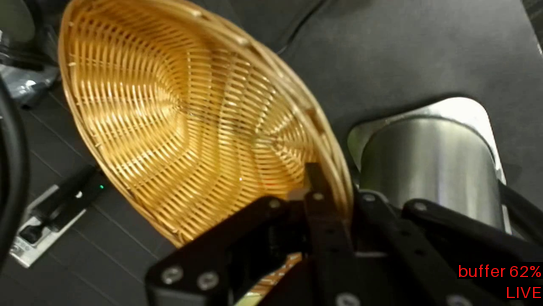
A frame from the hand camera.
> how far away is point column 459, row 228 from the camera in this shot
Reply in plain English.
Around 11 centimeters.
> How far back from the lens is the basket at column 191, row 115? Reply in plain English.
Close to 23 centimeters.
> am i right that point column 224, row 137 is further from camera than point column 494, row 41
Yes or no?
No.
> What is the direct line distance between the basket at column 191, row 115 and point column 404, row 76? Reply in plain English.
Around 27 centimeters.
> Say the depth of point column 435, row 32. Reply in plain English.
Approximately 33 centimeters.
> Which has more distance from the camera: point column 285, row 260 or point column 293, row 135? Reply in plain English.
I'd go with point column 293, row 135.
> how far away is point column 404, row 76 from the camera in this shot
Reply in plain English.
I'd say 37 centimeters.
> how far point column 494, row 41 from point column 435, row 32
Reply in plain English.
The distance is about 6 centimeters.
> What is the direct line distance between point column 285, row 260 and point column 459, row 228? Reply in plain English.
Straight line: 7 centimeters.
